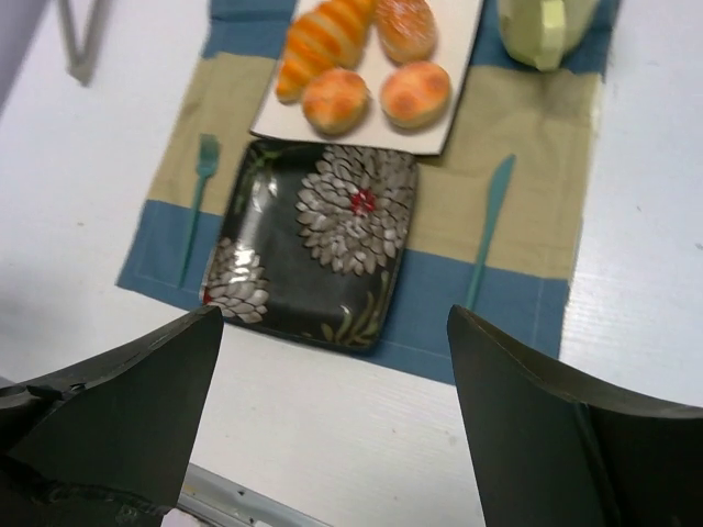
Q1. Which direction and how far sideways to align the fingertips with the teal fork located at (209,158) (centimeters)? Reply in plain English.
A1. The side-to-side move that centers the gripper on the teal fork located at (209,158) is 16.2 cm to the left.

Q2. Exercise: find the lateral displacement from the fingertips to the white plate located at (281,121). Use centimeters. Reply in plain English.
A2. The sideways correction needed to align the end effector with the white plate located at (281,121) is 7.3 cm to the left.

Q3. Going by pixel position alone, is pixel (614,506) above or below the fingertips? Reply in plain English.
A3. In the camera image, pixel (614,506) is below the fingertips.

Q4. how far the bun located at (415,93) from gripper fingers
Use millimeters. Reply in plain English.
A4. From the end effector fingertips to the bun located at (415,93) it is 303 mm.

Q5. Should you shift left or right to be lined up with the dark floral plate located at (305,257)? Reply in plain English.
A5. The side of the gripper that the dark floral plate located at (305,257) is on is the left.

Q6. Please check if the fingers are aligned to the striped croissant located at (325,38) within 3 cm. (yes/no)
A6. No.

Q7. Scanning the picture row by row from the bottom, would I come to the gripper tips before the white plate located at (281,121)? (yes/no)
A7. Yes.

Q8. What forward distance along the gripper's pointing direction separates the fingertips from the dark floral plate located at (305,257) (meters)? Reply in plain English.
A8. Moving straight along its axis, the tool tip reaches the level of the dark floral plate located at (305,257) after 0.197 m.

